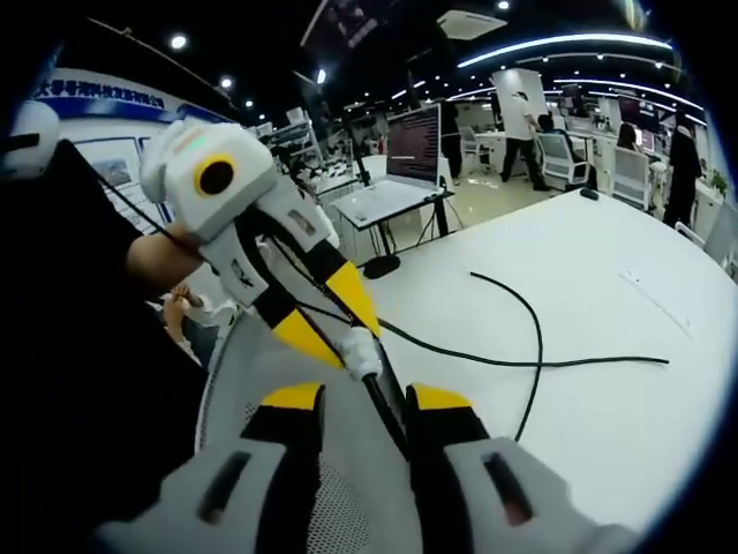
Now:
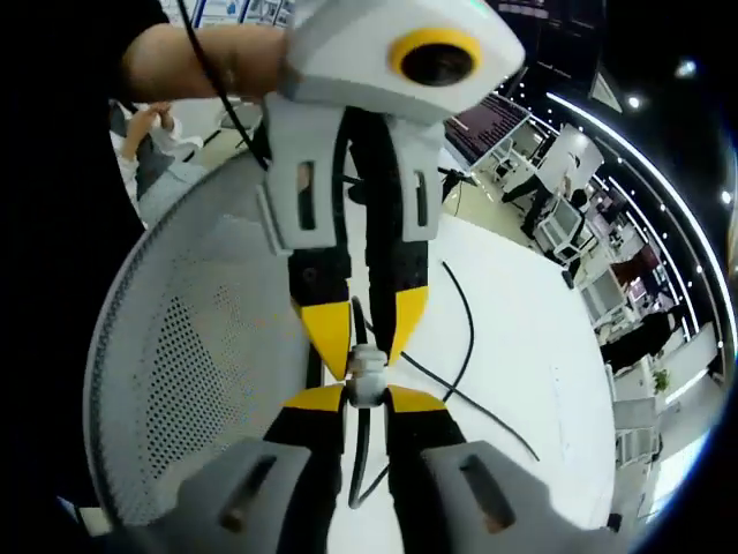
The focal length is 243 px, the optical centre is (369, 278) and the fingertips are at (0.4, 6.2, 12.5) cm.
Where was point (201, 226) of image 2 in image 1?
[247, 356]
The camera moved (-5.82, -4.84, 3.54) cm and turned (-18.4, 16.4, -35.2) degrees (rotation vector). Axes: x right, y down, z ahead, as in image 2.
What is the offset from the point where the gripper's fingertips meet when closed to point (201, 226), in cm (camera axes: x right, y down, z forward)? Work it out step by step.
Same point in image 1: (247, 356)
Lens distortion: too large to triangulate
Depth ~ 13.1 cm
Right of the camera ~ -11.2 cm
Down from the camera ~ -3.5 cm
Offset = (right, down, depth) - fingertips = (-11.2, -3.5, 13.1) - (0.4, 6.2, 12.5) = (-11.6, -9.7, 0.6) cm
Between the fingers? no
